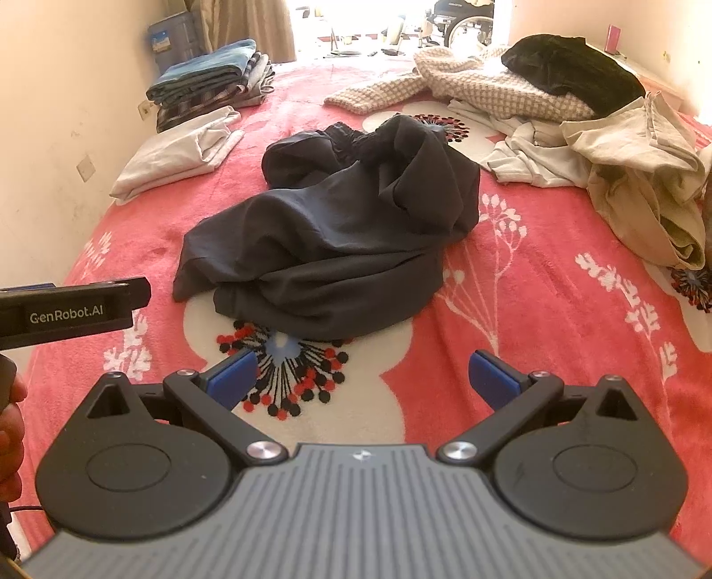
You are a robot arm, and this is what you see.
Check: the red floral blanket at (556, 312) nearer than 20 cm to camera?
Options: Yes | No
No
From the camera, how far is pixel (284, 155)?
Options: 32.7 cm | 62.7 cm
32.7 cm
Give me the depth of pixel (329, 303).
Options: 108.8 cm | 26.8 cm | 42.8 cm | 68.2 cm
26.8 cm
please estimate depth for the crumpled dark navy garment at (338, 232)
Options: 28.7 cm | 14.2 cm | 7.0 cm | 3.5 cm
28.7 cm
